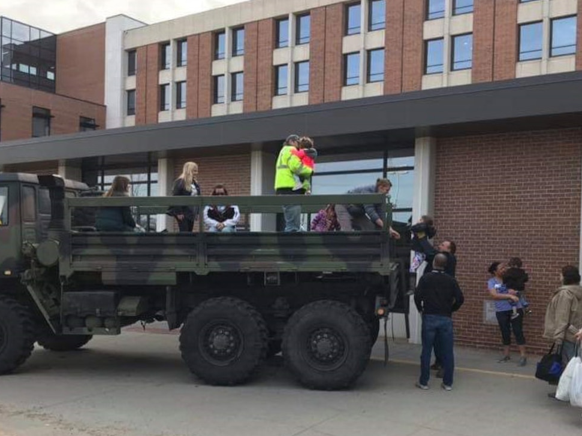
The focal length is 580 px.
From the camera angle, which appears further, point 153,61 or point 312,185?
point 153,61

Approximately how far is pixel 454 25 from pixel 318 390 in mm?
29297

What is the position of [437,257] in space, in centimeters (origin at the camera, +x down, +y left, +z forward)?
(47, -171, 682)

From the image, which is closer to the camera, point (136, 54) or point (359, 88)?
point (359, 88)

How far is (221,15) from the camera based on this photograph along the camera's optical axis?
40.0 meters

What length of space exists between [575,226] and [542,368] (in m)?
3.30

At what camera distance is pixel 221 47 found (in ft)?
133

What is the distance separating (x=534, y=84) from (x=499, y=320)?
3365mm

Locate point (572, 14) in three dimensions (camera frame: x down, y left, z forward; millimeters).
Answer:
(-10133, -13999, 28920)

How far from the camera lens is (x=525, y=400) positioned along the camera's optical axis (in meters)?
6.33

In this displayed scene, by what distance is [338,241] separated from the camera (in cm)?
668

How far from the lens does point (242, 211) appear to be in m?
7.07

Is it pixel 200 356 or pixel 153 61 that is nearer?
pixel 200 356

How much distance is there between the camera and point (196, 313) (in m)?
6.95

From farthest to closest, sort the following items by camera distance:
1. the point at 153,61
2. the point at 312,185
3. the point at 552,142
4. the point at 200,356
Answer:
1. the point at 153,61
2. the point at 312,185
3. the point at 552,142
4. the point at 200,356

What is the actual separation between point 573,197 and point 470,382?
11.7 ft

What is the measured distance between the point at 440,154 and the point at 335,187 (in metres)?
2.53

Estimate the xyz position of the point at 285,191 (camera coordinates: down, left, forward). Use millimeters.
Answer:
(-334, 67, 7334)

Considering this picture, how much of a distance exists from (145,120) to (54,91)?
1158 cm

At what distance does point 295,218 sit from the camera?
703cm

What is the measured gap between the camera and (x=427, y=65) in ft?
108

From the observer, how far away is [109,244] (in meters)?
7.07

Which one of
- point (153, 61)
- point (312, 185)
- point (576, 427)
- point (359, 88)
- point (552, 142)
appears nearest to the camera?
point (576, 427)
